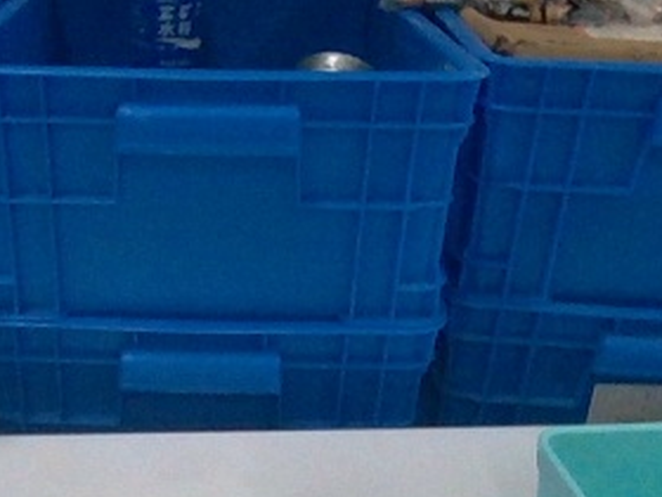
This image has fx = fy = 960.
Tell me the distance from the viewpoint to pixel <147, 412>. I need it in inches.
24.5
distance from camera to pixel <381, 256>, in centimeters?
60.7
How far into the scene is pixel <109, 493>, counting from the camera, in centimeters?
51.3
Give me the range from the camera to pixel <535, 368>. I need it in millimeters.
688
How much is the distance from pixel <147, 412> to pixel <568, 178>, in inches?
12.1
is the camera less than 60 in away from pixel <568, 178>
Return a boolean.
True
